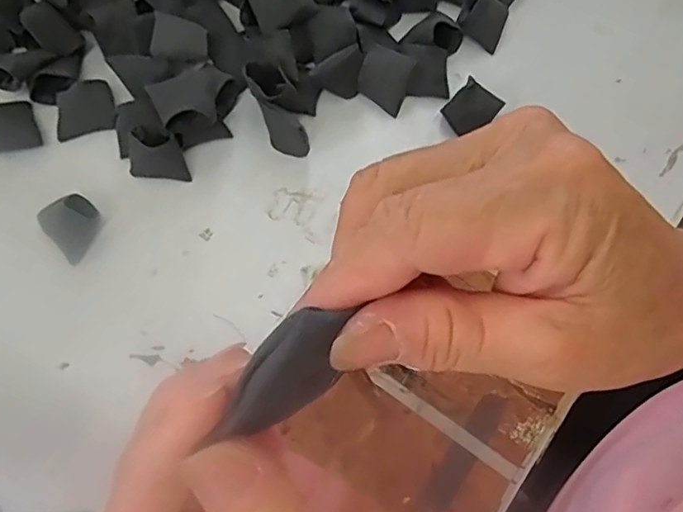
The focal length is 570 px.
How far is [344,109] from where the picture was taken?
449mm

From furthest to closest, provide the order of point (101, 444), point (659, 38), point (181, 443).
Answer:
point (659, 38), point (101, 444), point (181, 443)

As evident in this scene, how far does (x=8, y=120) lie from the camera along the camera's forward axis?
1.481 feet

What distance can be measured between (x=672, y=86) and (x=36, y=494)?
0.54 metres

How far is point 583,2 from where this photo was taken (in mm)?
469

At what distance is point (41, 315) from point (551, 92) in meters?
0.41

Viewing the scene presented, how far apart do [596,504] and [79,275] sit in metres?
0.37

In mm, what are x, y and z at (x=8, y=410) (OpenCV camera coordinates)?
(-212, 101, 385)

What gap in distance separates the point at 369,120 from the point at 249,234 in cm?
12.6

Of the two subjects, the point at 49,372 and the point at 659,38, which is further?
the point at 659,38

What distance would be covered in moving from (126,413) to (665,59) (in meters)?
0.48

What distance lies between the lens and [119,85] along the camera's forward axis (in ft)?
1.51

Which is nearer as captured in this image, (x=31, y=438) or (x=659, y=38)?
(x=31, y=438)

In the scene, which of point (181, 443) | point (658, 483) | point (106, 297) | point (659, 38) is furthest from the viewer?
point (659, 38)

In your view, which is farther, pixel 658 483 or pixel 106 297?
pixel 106 297

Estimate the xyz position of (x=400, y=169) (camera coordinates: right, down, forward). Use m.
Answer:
(0.015, -0.020, 0.137)

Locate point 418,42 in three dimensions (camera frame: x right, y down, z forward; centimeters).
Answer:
(6.0, -15.8, 43.5)

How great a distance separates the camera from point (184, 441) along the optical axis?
0.12 meters

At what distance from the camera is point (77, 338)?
0.40 metres

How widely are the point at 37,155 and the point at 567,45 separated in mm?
413

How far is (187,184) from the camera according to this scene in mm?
434

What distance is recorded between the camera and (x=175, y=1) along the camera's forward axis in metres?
0.47

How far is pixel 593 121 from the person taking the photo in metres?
0.43
